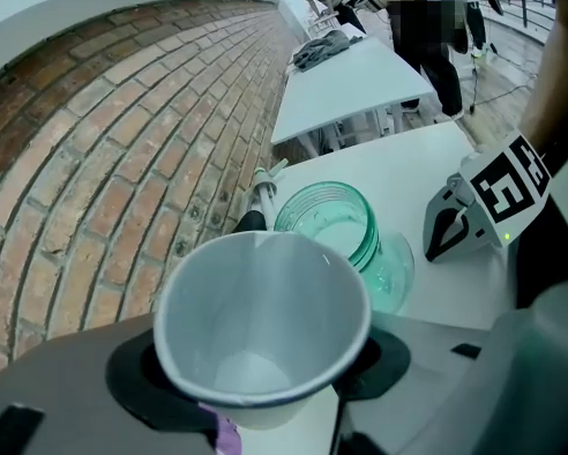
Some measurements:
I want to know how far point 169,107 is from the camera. roughly 32.4 centimeters
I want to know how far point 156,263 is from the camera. roughly 28.6 centimeters
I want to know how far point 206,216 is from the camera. roughly 40.3 centimeters
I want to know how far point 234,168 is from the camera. roughly 51.1 centimeters
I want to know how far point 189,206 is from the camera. roughly 36.6 centimeters
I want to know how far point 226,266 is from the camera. roughly 9.6 centimeters
